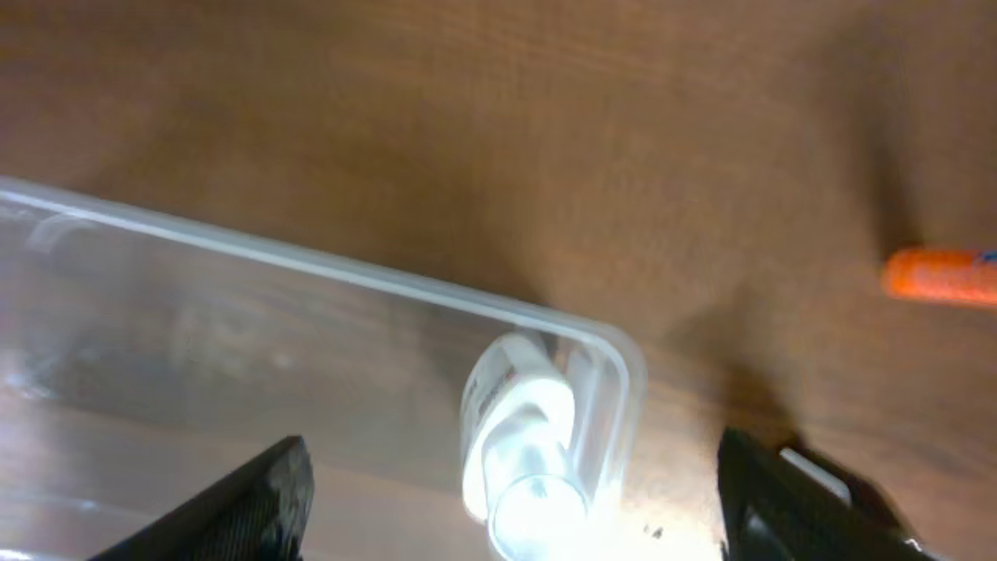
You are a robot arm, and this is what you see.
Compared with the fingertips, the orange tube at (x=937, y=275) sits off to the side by 22.8 centimetres right.
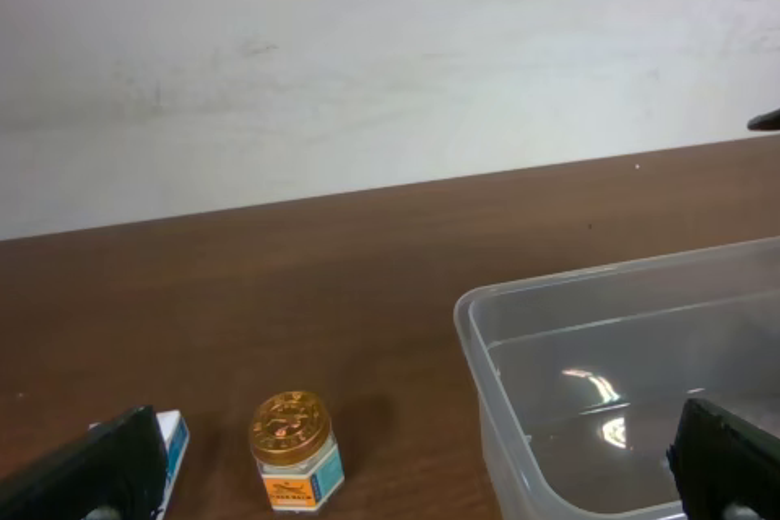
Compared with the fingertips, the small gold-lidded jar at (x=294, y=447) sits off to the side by 6.0 centimetres left.
